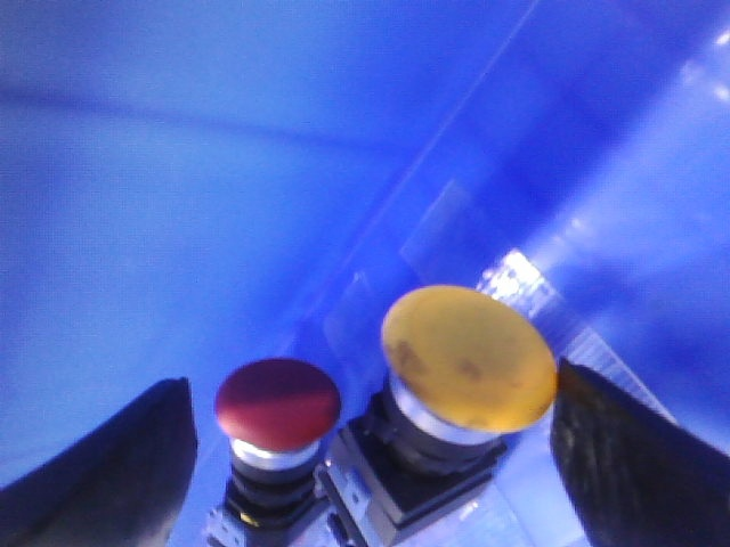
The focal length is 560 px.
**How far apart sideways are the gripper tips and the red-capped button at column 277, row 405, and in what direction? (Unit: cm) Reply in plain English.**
To be in line with the red-capped button at column 277, row 405, the fingertips should slide 2.9 centimeters left.

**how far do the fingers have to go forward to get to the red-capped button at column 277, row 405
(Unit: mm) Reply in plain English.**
The gripper's remaining advance to be level with the red-capped button at column 277, row 405 is 46 millimeters.

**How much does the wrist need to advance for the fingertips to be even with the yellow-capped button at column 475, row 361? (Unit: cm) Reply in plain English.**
Along where the gripper points, the separation between its tips and the yellow-capped button at column 475, row 361 is 0.7 centimeters.

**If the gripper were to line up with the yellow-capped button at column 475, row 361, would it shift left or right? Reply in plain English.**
Compared with the jaws, the yellow-capped button at column 475, row 361 is off to the right.

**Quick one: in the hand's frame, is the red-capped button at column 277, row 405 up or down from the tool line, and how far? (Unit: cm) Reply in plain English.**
The up/down move of the end effector in its own frame that lines it up with the red-capped button at column 277, row 405 is 3.0 centimeters down.

